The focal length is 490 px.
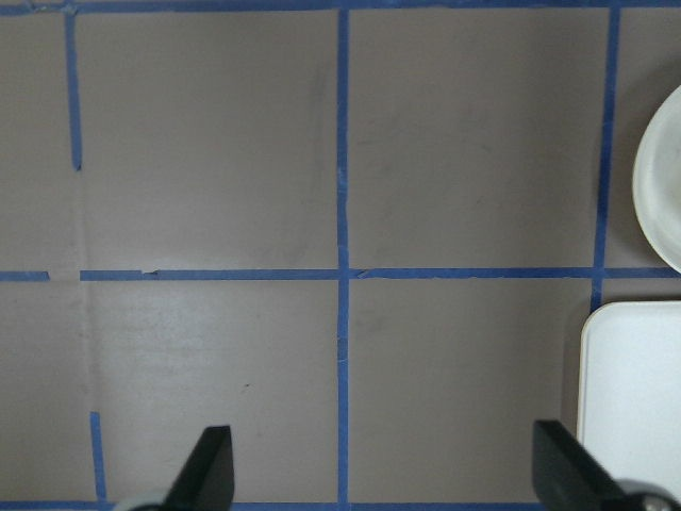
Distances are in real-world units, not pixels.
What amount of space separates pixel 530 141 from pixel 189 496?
0.422 meters

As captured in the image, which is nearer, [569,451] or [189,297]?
[569,451]

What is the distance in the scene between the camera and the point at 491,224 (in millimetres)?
457

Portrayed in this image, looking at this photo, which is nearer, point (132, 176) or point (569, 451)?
point (569, 451)

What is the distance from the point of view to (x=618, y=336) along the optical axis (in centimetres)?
46.8

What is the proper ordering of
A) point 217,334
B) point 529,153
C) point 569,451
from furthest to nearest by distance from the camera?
1. point 217,334
2. point 529,153
3. point 569,451

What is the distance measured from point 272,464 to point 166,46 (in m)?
0.408

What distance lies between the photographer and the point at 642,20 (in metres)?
0.429

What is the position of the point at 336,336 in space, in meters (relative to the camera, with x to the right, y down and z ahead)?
(-0.006, 0.078, 0.475)

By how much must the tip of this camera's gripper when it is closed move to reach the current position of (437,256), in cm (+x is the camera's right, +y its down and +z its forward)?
(7.7, -5.7, 30.2)

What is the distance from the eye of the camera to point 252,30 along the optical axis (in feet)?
1.429

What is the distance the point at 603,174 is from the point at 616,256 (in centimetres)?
7.7

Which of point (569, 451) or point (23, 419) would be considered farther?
point (23, 419)

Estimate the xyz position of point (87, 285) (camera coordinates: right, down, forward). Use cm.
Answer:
(-24.3, 2.9, 47.2)

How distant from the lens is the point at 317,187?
1.492 feet

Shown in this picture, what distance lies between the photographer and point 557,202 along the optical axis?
453mm

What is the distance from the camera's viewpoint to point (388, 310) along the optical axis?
47.1cm

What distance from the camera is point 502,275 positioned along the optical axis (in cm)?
46.4

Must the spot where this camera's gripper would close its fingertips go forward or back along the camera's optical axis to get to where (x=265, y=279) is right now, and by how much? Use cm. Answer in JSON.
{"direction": "forward", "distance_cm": 30.8}

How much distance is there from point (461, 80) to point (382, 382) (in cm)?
29.0

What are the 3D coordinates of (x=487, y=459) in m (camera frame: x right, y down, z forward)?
(0.144, 0.202, 0.491)

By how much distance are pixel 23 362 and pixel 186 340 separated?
0.539 ft

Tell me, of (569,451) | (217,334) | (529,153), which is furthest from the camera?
(217,334)

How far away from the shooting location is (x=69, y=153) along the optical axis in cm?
45.4

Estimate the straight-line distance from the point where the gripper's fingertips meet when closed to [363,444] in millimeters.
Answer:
355

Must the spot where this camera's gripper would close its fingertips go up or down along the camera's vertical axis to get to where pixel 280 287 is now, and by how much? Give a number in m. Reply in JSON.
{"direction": "up", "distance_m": 0.027}

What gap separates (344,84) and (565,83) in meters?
0.196
